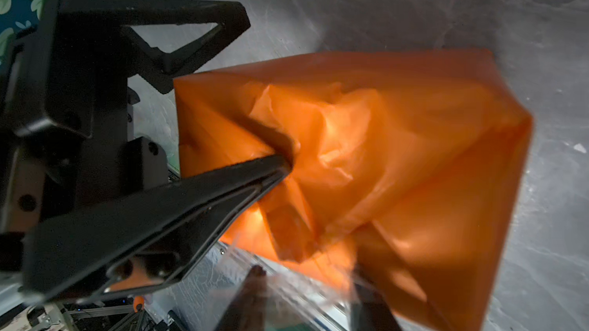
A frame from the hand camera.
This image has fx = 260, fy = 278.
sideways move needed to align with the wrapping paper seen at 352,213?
1.7 centimetres to the right
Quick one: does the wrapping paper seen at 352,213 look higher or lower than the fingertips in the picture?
higher
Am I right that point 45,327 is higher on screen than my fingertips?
no
